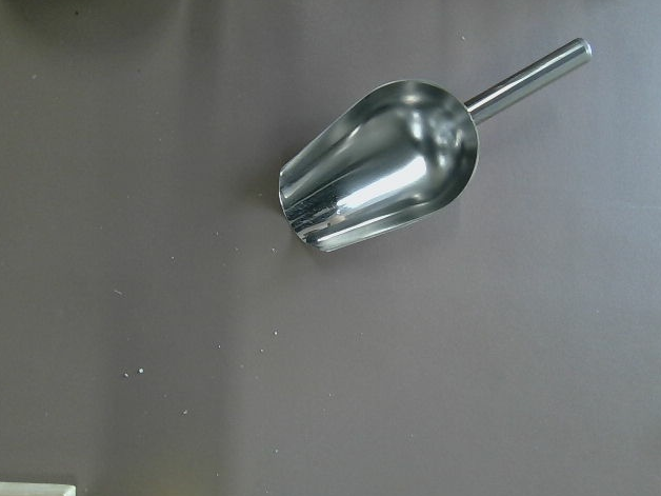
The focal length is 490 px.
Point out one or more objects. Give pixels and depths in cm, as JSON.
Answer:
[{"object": "metal scoop", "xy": [382, 170], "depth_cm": 35.4}]

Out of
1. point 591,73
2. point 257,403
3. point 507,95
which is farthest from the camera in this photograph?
point 591,73

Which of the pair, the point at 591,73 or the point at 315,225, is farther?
the point at 591,73

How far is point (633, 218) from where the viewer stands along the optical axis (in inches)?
15.26

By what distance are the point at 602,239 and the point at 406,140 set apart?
0.18 m

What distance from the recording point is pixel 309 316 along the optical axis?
1.210 ft

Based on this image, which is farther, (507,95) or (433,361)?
(433,361)

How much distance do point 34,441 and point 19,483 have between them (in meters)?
0.03

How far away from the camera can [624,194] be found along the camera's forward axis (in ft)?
1.27

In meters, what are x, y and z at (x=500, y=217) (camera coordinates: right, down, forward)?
(0.133, -0.024, 0.381)

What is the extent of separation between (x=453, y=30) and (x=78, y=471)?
1.441 ft

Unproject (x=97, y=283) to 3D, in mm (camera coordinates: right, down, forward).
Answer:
(-173, 27, 361)

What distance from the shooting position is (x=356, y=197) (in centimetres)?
35.6

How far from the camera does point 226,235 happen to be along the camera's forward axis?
368mm

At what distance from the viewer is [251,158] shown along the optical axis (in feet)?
1.22

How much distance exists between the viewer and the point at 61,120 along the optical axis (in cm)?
36.5

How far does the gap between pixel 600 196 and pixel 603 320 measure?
0.323 ft

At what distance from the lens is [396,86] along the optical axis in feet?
1.12
